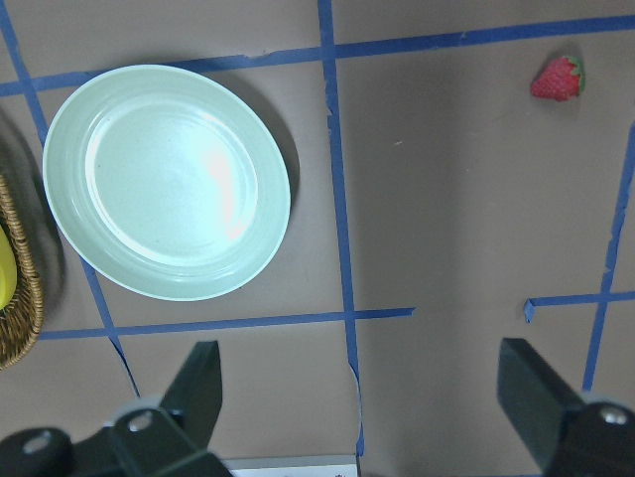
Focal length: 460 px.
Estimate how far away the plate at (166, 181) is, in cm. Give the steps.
Actual size ≈ 19.5 cm
Edges: (75, 92), (256, 273)
Apparent size = sqrt((256 - 75)^2 + (273 - 92)^2) = 256 px
Distance = focal length * actual size / apparent size = 460 * 19.5 / 256 = 35.0 cm
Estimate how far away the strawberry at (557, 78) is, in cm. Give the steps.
Actual size ≈ 2.9 cm
Edges: (557, 59), (557, 100)
Apparent size = 100 - 59 = 41 px
Distance = focal length * actual size / apparent size = 460 * 2.9 / 41 = 32.5 cm
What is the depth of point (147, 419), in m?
0.099
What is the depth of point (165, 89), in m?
0.346
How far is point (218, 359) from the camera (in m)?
0.142
